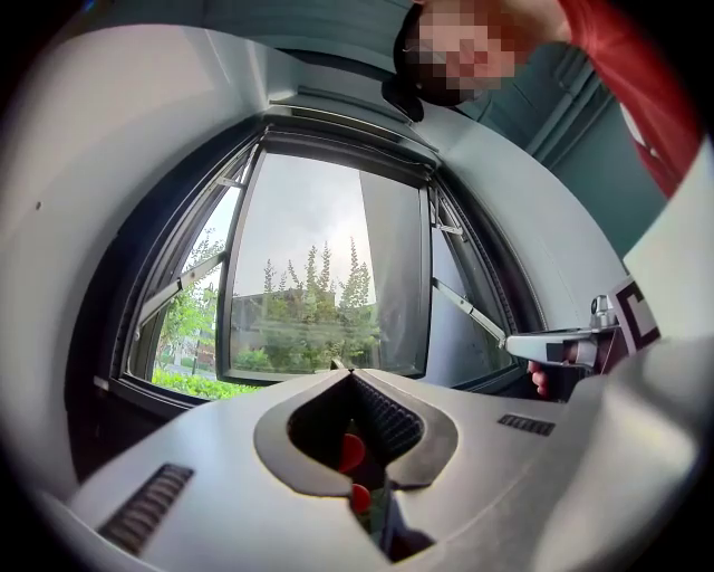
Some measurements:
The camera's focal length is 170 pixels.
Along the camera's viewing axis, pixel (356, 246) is 558 millimeters out.
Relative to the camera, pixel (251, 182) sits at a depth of 437 millimeters.
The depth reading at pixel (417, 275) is 635 millimeters.
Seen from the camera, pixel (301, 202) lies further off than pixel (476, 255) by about 104 millimeters.
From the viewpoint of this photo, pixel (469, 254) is 454 millimeters away.
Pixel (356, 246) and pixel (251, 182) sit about 403 millimeters from each other.
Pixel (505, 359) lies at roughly 304 millimeters from the camera.
